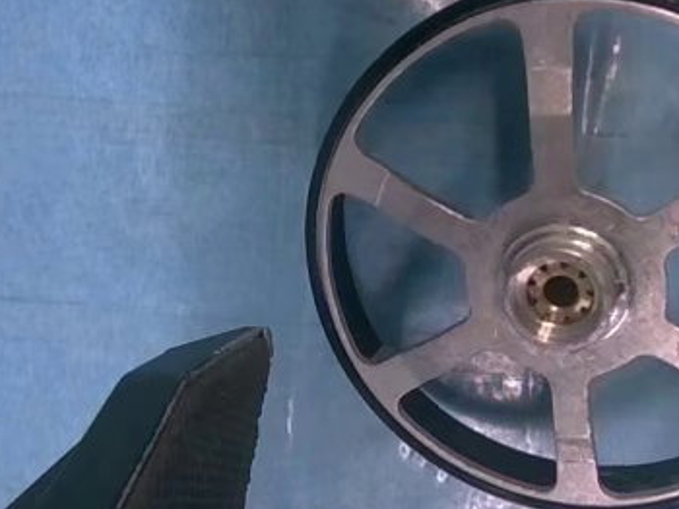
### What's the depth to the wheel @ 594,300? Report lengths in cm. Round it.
11 cm

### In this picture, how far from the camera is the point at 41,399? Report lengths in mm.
161 mm

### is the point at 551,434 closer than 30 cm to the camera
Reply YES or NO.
YES

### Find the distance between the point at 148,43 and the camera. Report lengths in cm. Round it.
14 cm

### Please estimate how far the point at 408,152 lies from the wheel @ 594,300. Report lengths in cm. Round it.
4 cm

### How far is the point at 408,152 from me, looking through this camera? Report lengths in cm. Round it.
14 cm

